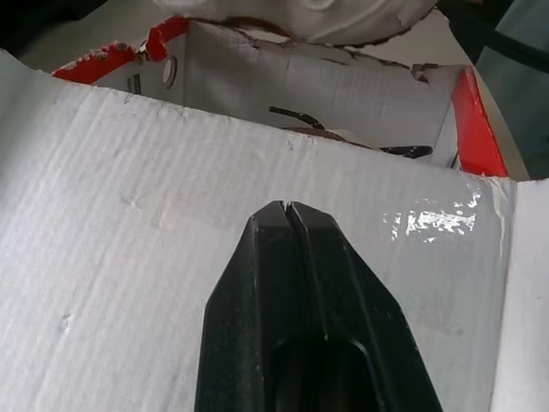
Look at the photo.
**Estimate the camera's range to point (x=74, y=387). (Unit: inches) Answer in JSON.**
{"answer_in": 4.9}

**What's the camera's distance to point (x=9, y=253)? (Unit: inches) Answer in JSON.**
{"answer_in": 5.5}

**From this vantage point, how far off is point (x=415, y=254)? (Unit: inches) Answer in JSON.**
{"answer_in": 5.4}

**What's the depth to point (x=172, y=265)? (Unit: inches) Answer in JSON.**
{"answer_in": 5.5}

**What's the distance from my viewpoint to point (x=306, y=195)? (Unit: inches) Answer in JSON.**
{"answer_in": 5.7}

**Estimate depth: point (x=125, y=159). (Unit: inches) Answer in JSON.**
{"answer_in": 6.0}

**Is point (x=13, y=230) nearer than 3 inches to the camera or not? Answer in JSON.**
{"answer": false}

